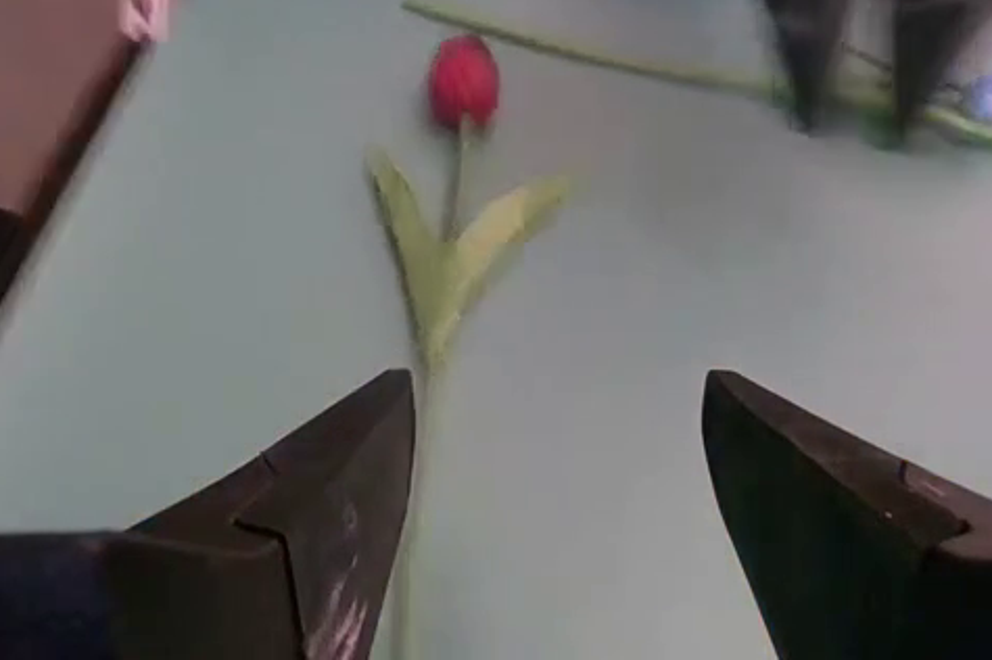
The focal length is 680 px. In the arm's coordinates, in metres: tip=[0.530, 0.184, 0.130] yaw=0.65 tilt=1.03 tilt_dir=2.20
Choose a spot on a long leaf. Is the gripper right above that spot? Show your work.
Long leaf: at (418, 249)
Where the gripper would land: (518, 599)
Error right in the image ≈ -0.039 m
Error up in the image ≈ 0.124 m
Image right, in the arm's axes = (cos(yaw), sin(yaw)) = (cos(0.65), sin(0.65)) = (0.796, 0.605)
Image up, in the arm's axes = (-sin(yaw), cos(yaw)) = (-0.605, 0.796)
Move = error right * image right + error up * image up = -0.039 * (0.796, 0.605) + 0.124 * (-0.605, 0.796) = (-0.106, 0.075) m
New position = tip + move = (0.530, 0.184) + (-0.106, 0.075) = (0.424, 0.259) m
Length of the move = sqrt((-0.106)^2 + 0.075^2) = 0.130 m
Lined up (within 0.02 m)? 0.130 >= 0.02, so no
